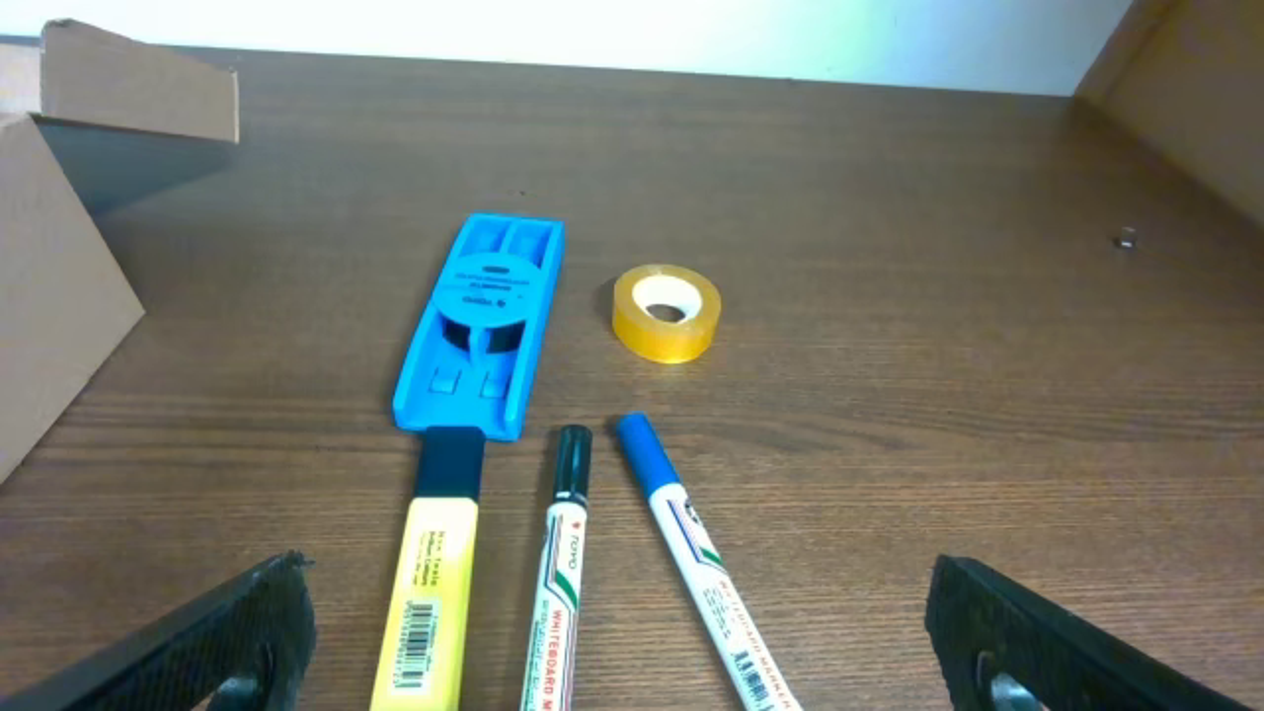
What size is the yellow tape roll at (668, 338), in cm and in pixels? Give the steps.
Actual size ≈ 5.2 cm
Edges: (615, 314), (719, 314)
Size in the image = 719 - 615 = 104 px
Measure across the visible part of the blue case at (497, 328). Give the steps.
Actual size ≈ 5.5 cm
Edges: (426, 312), (541, 339)
Size in the image = sqrt((541 - 426)^2 + (339 - 312)^2) = 118 px
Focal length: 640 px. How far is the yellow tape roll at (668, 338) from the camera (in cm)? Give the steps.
Distance from the camera = focal length * actual size / size in the image = 640 * 5.2 / 104 = 32.0 cm
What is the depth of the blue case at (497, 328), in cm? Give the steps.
Distance from the camera = focal length * actual size / size in the image = 640 * 5.5 / 118 = 29.8 cm
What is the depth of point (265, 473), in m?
0.254
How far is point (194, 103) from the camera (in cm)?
32.2
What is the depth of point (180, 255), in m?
0.340
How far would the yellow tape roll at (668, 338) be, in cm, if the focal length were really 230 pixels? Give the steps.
Distance from the camera = focal length * actual size / size in the image = 230 * 5.2 / 104 = 11.5 cm
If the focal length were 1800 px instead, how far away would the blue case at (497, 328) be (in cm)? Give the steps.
Distance from the camera = focal length * actual size / size in the image = 1800 * 5.5 / 118 = 83.9 cm
